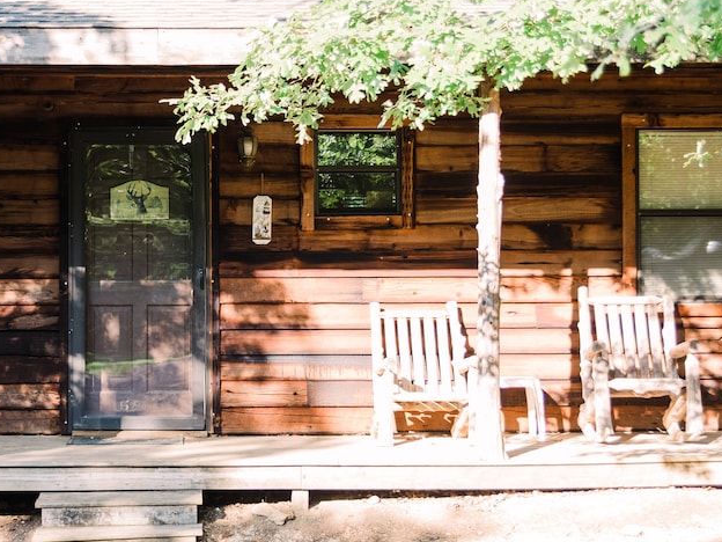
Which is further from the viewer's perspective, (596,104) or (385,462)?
(596,104)

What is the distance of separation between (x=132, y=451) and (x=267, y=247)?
1562 millimetres

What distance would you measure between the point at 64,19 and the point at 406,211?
2489 millimetres

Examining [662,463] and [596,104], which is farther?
[596,104]

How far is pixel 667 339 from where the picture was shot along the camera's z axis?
6.42 meters

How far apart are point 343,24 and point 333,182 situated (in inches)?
91.4

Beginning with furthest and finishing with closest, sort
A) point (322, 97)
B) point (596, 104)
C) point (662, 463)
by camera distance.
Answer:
point (596, 104), point (662, 463), point (322, 97)

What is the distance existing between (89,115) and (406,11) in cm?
274

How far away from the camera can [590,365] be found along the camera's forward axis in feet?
20.0

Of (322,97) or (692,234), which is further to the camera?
(692,234)

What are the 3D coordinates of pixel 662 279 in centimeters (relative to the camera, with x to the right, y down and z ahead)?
(192, 5, 669)

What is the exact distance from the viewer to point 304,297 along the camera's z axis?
6388 mm

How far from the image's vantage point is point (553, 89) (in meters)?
6.53

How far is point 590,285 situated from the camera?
6609mm

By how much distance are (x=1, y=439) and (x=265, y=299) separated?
1.88 m

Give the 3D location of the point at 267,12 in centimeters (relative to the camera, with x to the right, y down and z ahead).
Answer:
(-50, -139, 530)

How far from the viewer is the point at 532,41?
151 inches

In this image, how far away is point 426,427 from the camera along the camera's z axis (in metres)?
6.42

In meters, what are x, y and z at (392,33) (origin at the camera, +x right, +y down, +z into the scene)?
(0.13, -0.99, 4.17)

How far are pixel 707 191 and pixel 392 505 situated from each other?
296 centimetres

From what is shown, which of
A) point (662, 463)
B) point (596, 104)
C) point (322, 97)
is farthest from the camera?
point (596, 104)

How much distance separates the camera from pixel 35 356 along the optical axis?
244 inches

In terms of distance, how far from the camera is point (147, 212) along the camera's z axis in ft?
20.4
